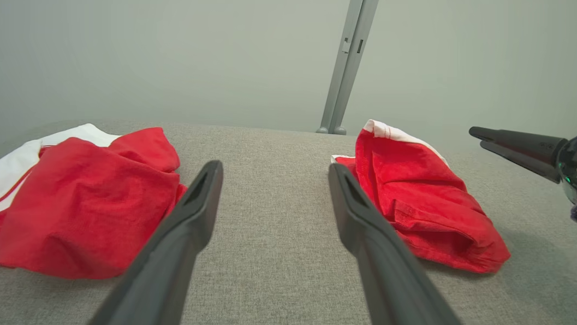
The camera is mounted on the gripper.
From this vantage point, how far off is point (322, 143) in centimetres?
42.7 cm
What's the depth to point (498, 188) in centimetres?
39.0 cm
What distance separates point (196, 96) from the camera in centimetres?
63.0 cm
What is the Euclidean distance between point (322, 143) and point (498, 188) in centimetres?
25.7 cm
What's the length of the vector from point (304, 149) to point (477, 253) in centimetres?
23.3 cm
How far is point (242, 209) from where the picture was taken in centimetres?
26.8 cm
